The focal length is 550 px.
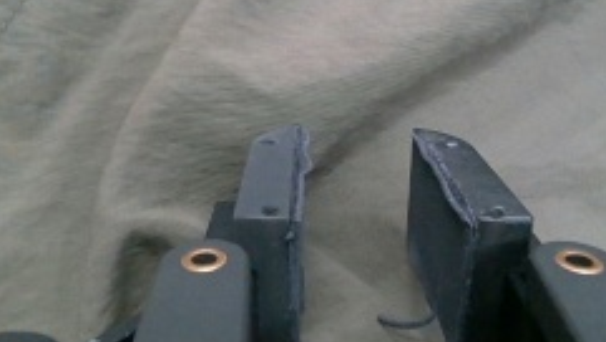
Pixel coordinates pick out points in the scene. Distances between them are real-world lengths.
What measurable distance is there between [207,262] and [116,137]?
1.56 inches

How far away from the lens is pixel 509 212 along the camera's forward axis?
0.232 ft

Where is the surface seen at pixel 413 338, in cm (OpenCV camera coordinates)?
(1.8, 2.8, 9.2)

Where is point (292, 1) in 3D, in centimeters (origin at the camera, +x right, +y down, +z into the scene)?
(-0.2, -3.7, 11.7)

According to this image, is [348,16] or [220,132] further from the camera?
[348,16]

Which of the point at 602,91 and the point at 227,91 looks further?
the point at 602,91

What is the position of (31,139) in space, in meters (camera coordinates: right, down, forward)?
(-0.049, -0.006, 0.098)

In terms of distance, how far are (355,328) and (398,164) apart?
0.032 metres

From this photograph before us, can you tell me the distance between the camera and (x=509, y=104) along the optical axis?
125mm

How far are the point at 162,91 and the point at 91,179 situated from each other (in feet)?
0.069

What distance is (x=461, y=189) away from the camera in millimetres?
76

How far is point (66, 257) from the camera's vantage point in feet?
0.278

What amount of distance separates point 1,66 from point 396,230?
0.254 feet

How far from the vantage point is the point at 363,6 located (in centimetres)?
12.0

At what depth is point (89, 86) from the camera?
0.105m

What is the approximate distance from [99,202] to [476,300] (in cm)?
5.9

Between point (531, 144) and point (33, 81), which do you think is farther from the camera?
point (531, 144)

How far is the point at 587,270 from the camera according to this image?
0.214 ft

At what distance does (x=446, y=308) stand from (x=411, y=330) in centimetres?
1.4

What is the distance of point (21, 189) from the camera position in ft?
0.313

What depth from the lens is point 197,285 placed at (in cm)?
6.2
